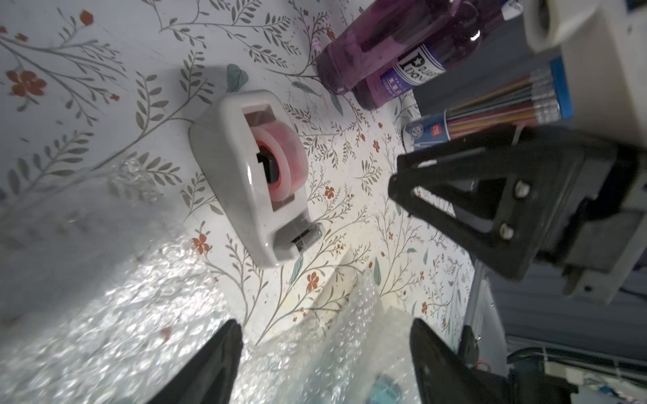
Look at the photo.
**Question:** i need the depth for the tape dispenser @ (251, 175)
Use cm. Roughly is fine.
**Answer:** I'd say 14 cm.

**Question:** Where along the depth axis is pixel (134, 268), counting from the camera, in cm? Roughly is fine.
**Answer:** I'd say 13 cm.

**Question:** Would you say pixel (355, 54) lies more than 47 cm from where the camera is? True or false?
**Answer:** false

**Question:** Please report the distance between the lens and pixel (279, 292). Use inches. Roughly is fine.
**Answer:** 8 in or so.

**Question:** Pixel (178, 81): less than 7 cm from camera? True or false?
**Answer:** false

